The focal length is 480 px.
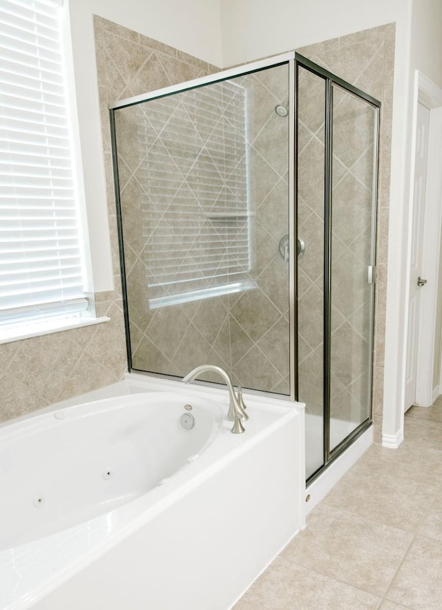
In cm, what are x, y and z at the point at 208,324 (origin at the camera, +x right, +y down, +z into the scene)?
(-6, 10, 247)

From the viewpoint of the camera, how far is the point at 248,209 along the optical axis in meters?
2.21

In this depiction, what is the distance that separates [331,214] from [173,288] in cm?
86

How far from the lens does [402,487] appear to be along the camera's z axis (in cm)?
234

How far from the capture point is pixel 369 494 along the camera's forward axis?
7.52 feet

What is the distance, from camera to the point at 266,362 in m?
2.21

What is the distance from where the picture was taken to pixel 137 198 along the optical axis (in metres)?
2.40

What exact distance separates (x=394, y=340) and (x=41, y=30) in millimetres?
2315

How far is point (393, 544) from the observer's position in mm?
1927

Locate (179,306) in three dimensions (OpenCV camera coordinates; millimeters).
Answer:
(-211, 9, 2467)

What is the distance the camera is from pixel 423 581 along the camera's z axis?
5.64ft

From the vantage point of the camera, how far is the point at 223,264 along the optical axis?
2402 millimetres

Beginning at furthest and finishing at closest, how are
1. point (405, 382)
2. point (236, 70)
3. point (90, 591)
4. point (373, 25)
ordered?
1. point (405, 382)
2. point (373, 25)
3. point (236, 70)
4. point (90, 591)

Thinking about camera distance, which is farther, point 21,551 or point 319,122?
point 319,122

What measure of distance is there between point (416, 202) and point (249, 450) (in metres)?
2.05

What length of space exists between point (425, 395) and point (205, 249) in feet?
6.46

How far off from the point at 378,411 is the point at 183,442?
1.25 metres

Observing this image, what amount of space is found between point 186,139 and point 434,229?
1.80 metres

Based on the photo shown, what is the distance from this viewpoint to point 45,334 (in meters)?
2.11

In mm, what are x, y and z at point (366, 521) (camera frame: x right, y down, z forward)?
(632, 938, 2086)

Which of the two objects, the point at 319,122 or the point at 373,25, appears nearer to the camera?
the point at 319,122

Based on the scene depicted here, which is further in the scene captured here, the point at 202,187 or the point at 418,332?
the point at 418,332

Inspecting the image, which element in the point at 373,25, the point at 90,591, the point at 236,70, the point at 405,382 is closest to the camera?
the point at 90,591
